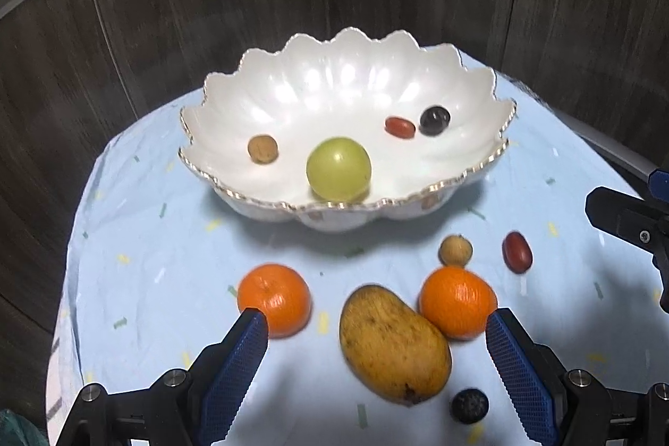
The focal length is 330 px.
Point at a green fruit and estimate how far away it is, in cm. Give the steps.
Pixel: (337, 164)
Opposite edges: (306, 169), (371, 169)
Size in pixels = 371 - 306 = 65 px
Real size ~ 4.6 cm
Depth = focal length * real size / size in pixels = 330 * 4.6 / 65 = 23.4 cm
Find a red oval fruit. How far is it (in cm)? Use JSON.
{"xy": [517, 255], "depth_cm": 21.3}
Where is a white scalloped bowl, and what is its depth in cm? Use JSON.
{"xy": [311, 92], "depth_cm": 34.3}
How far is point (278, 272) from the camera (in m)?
0.184
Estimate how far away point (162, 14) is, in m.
0.328
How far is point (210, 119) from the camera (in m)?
0.259
